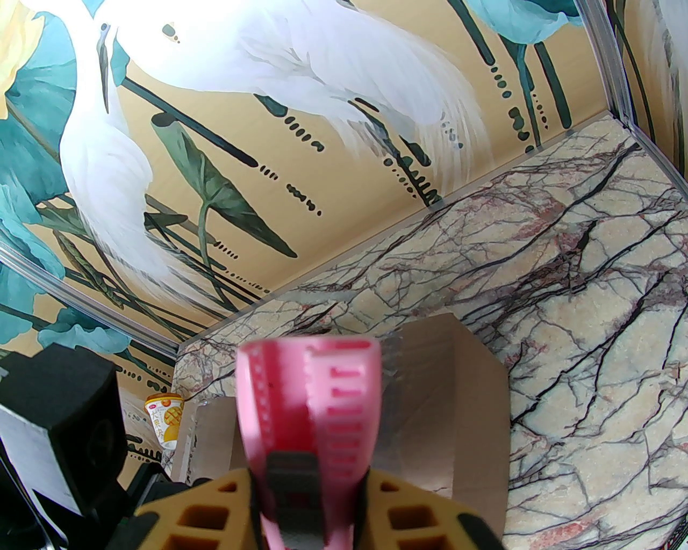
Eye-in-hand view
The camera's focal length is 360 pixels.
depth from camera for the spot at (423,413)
22.5 cm.
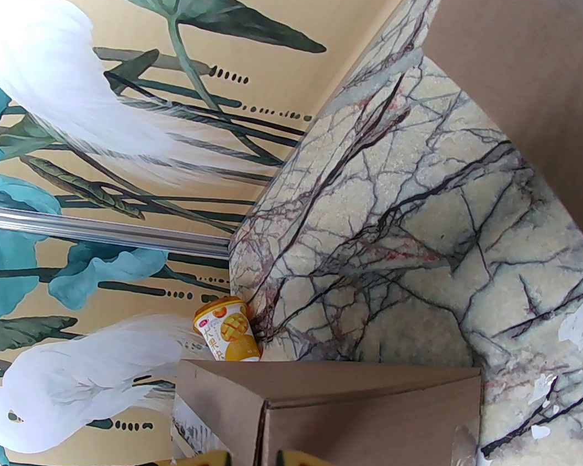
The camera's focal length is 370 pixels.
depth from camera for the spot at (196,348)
71.8 cm.
